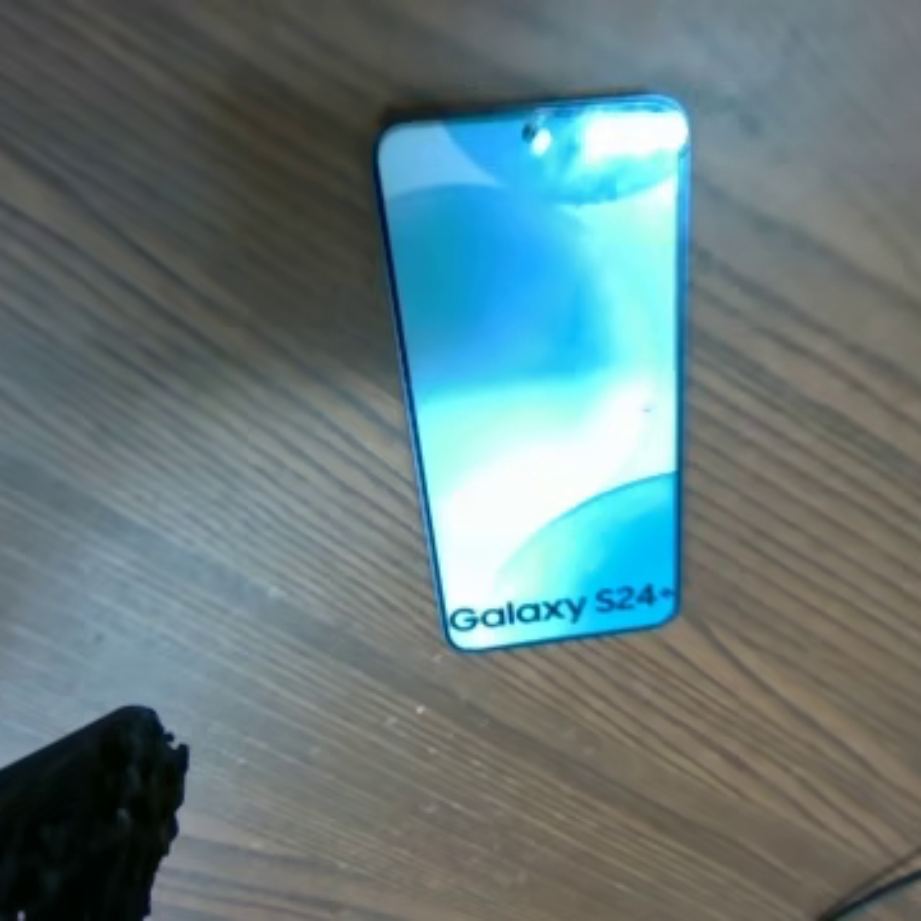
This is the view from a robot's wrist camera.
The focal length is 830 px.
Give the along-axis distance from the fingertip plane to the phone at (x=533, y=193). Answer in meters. Roughly 0.138 m ahead of the tips.
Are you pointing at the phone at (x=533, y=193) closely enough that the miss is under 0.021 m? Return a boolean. False
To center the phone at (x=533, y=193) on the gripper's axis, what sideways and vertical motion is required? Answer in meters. The gripper should go 0.010 m to the left and 0.042 m up.
